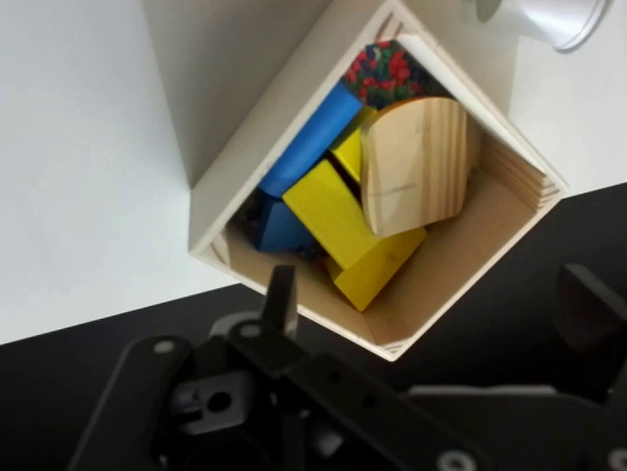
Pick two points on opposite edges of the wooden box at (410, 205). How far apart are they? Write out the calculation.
True span ≈ 14.3 cm
Edge pixels: (264, 94), (491, 266)
Span in pixels = √((491 − 264)² + (266 − 94)²) = 285 px
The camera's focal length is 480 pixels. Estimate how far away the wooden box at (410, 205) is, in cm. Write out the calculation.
Distance = focal length × true span / span in pixels = 480 × 14.3 / 285 = 24.1 cm
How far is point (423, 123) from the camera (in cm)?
24.4
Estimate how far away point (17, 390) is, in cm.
37.9
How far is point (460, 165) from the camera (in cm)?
26.5
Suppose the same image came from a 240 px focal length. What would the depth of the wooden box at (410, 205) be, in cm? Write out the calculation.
Distance = focal length × true span / span in pixels = 240 × 14.3 / 285 = 12.0 cm
